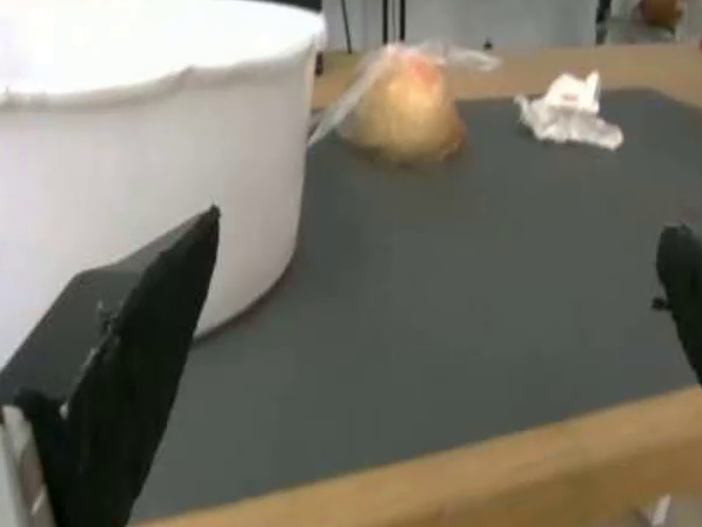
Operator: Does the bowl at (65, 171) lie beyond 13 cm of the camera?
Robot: Yep.
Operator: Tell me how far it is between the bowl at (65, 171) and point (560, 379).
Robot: 19.4 cm.
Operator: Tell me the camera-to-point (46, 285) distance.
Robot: 21.3 cm.
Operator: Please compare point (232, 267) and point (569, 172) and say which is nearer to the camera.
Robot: Point (232, 267).
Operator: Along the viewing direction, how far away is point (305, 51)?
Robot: 23.9 cm.
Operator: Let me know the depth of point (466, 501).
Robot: 19.2 cm.
